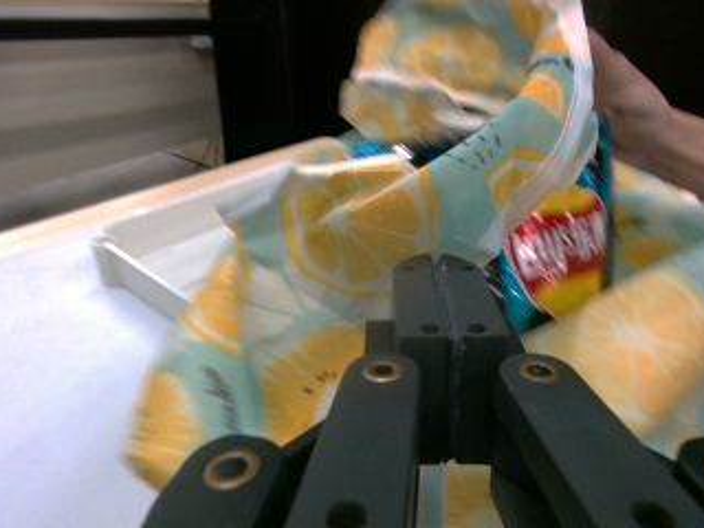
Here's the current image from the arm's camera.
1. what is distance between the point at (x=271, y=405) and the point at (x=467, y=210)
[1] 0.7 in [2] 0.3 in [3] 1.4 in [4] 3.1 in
4
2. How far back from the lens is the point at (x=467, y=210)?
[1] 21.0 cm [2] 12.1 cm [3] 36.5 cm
2
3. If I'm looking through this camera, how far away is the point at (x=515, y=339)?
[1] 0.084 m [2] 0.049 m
1
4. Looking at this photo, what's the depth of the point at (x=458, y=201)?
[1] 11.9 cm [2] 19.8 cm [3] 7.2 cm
1
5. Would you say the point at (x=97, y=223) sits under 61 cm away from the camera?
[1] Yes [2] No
1
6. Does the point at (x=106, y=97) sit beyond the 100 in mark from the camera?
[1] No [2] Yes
1
